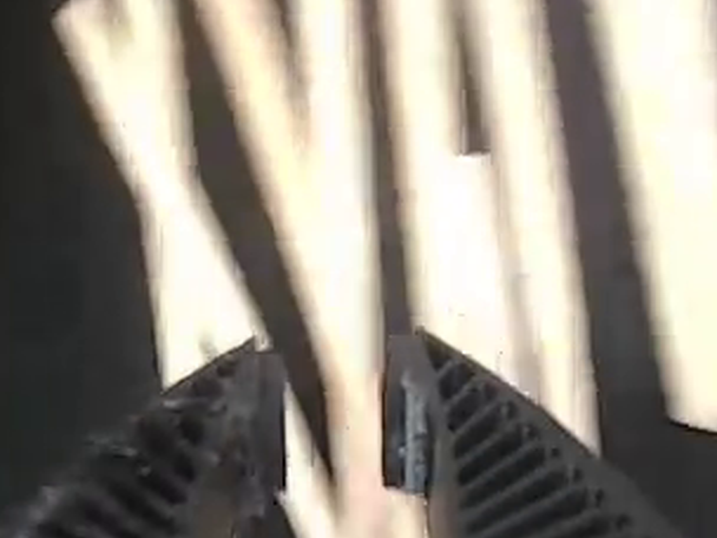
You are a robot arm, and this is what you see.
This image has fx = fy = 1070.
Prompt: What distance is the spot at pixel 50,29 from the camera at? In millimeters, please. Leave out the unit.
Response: 147

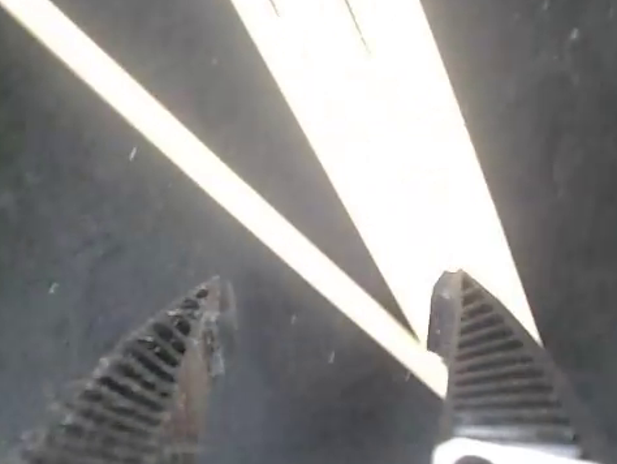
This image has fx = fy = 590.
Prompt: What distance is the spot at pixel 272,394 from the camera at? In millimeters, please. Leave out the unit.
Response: 150

